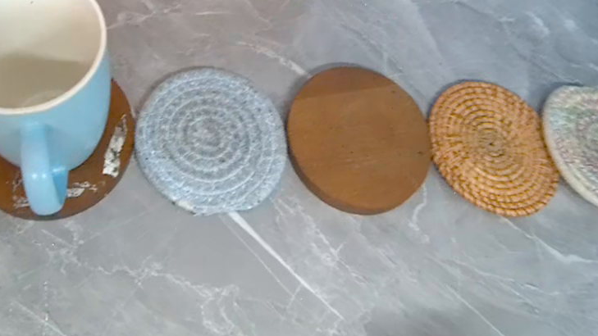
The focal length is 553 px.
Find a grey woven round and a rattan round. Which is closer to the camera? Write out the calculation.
Grey woven round: at (208, 141), depth ≈ 38.9 cm
Rattan round: at (493, 147), depth ≈ 42.8 cm
Compare the depths: 38.9 < 42.8
Closer to the camera: grey woven round
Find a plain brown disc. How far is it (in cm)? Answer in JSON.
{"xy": [356, 137], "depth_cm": 40.5}
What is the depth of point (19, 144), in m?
0.281
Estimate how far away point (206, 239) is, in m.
0.364
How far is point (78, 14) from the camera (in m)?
0.305
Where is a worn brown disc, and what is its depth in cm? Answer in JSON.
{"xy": [91, 180], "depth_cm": 35.8}
